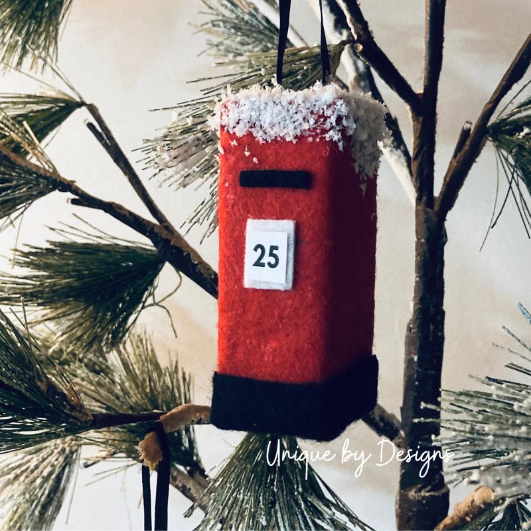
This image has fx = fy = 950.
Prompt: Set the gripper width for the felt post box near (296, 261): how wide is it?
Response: 2 inches

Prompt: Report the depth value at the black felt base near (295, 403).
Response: 11 inches

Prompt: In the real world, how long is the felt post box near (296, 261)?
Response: 4 inches

